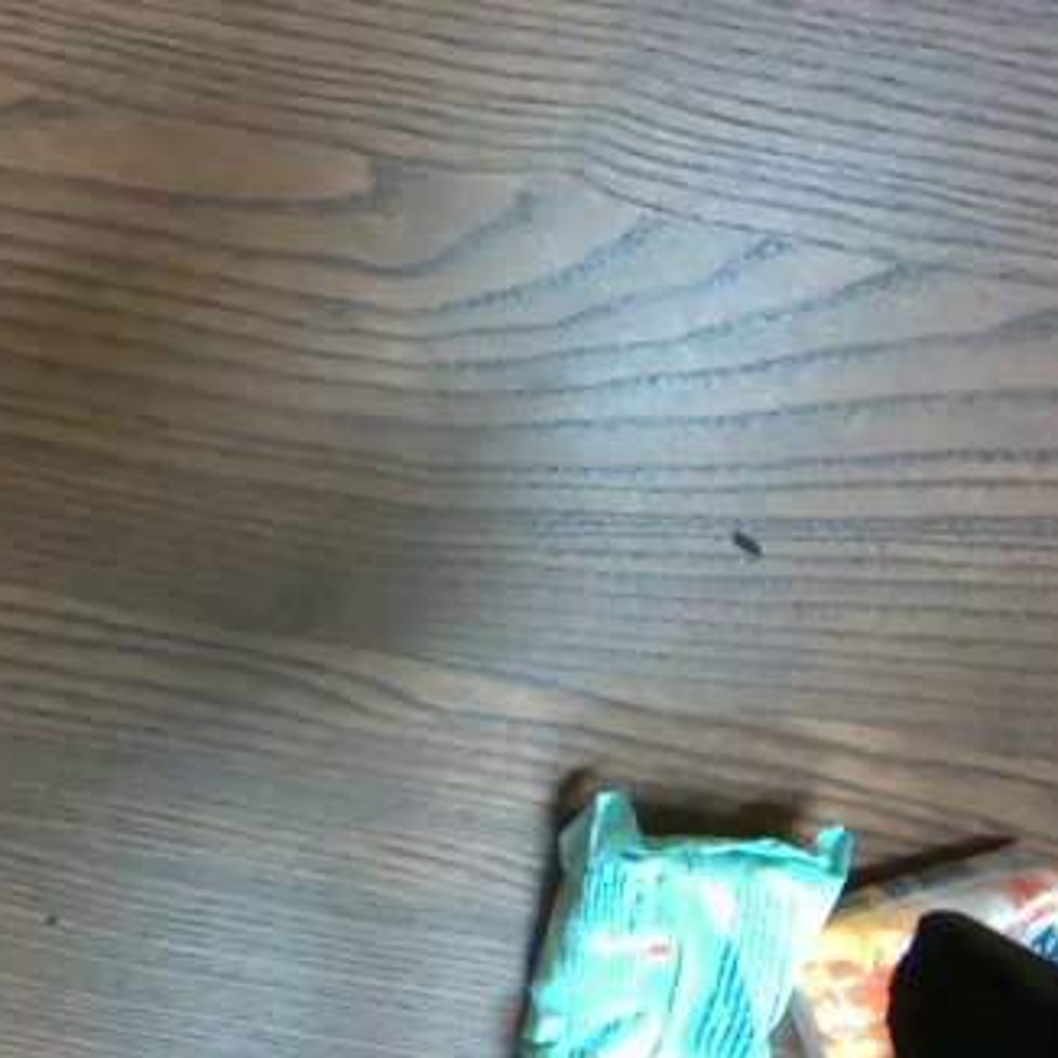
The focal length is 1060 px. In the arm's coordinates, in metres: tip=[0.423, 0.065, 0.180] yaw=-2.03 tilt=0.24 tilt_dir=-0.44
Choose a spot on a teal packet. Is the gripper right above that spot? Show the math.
Teal packet: at (683, 913)
Where the gripper would land: (381, 568)
Offset right in the image ≈ 0.078 m
Offset up in the image ≈ -0.084 m
Image right, in the arm's axes = (cos(yaw), sin(yaw)) = (cos(-2.03), sin(-2.03)) = (-0.443, -0.896)
Image up, in the arm's axes = (-sin(yaw), cos(yaw)) = (0.896, -0.443)
Move = offset right × image right + offset up × image up = 0.078 × (-0.443, -0.896) + (-0.084) × (0.896, -0.443) = (-0.110, -0.033) m
Goal = tip + move = (0.423, 0.065) + (-0.110, -0.033) = (0.313, 0.032) m
Length of the move = √((-0.110)² + (-0.033)²) = 0.115 m
Lined up (within 0.02 m)? 0.115 ≥ 0.02, so no
